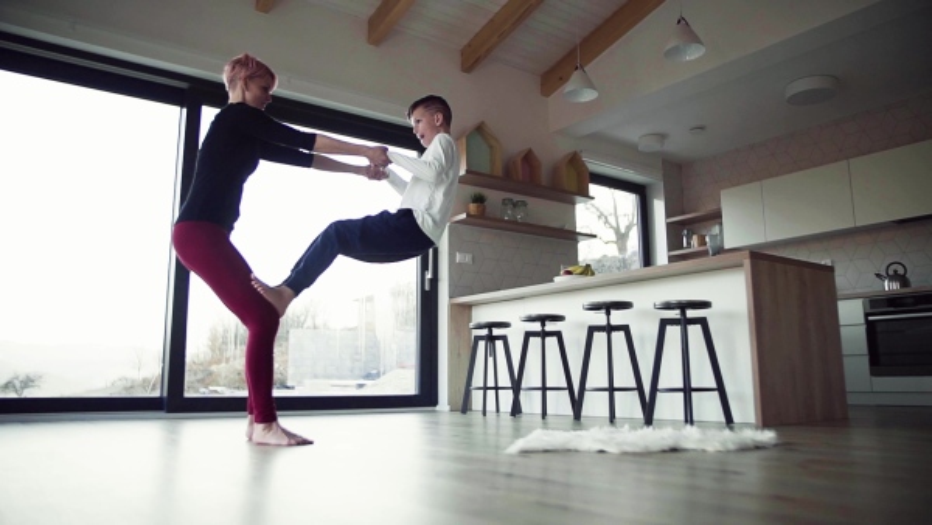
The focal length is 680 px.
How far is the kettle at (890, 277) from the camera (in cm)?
569.9
